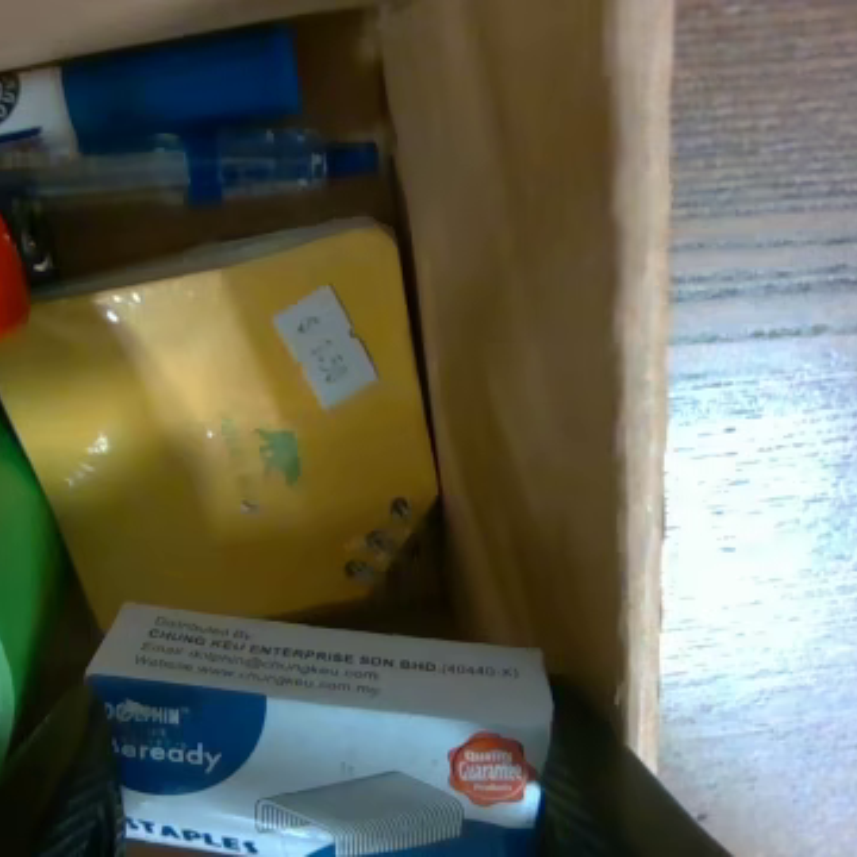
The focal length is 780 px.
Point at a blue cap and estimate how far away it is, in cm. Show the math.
Position in the image: (217, 79)
Opposite edges: (67, 101), (296, 68)
Size in the image = √((296 − 67)² + (101 − 68)²) = 231 px
Actual size ≈ 3.8 cm
Depth = focal length × actual size / size in the image = 780 × 3.8 / 231 = 12.8 cm
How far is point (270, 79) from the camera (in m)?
0.13
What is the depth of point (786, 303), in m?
0.17
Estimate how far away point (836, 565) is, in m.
0.20
